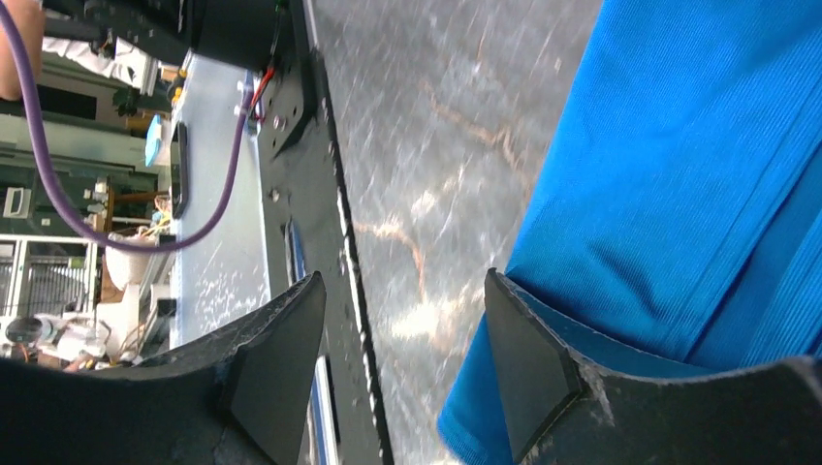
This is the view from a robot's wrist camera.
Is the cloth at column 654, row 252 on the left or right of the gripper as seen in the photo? Should be right.
